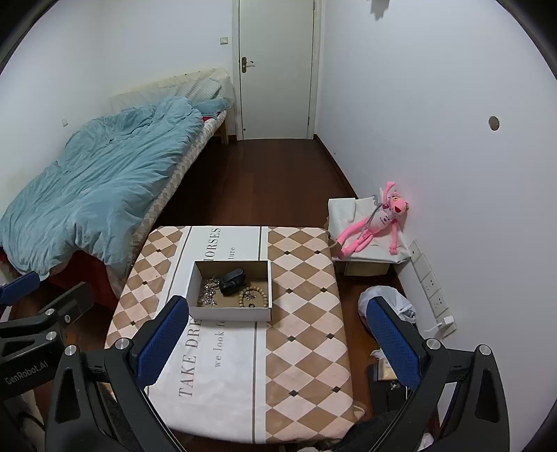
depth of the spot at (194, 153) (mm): 1188
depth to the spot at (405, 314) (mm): 710
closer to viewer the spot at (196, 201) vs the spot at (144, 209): spot at (144, 209)
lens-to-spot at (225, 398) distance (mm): 316
